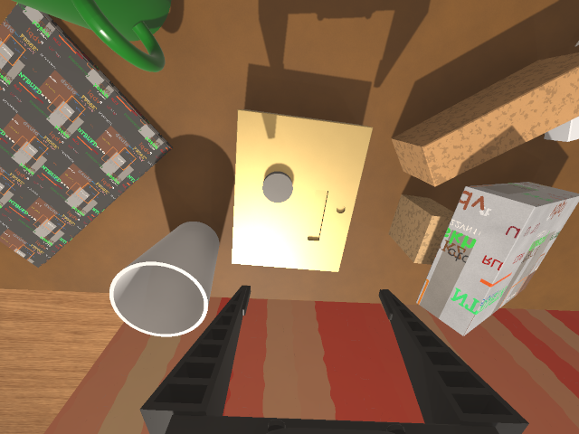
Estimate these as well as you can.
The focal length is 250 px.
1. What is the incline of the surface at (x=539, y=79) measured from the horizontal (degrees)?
90
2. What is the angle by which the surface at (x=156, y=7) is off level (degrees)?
88
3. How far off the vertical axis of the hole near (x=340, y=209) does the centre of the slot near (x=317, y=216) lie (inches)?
1
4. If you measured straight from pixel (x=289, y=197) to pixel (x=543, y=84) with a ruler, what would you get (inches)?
8
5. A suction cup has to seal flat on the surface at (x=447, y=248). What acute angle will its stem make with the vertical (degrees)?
60
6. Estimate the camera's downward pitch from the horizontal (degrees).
67
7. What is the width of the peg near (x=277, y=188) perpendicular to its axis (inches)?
1
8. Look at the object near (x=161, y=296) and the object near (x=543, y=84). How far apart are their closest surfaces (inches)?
8
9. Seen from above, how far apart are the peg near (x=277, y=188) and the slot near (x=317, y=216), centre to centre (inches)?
2
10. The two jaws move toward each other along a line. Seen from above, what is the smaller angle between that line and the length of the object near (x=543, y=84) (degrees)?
30
